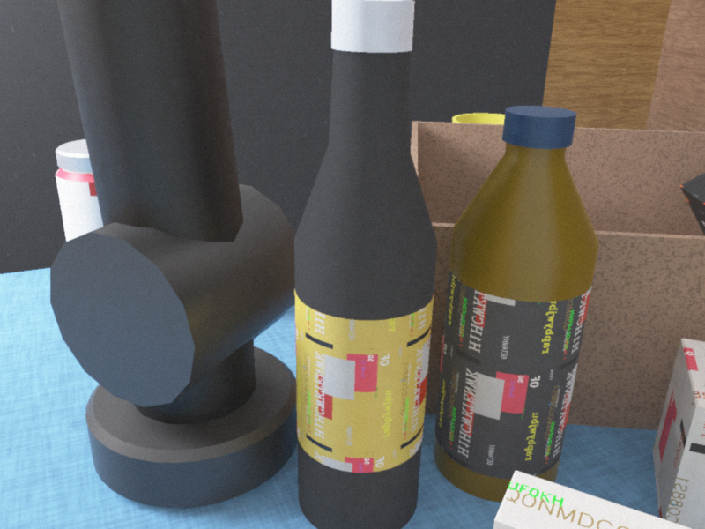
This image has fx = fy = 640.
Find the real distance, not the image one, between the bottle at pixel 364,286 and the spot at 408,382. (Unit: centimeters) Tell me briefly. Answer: Roughly 5.2 cm in a straight line.
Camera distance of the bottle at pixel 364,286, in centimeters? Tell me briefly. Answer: I'd estimate 24.7 cm.
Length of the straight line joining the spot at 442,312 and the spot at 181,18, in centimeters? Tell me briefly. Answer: About 20.1 cm.
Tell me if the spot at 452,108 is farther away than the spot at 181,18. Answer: yes
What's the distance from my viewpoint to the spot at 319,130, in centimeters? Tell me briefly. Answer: Close to 98.4 cm.
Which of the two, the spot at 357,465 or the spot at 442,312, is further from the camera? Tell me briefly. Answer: I'd go with the spot at 442,312.
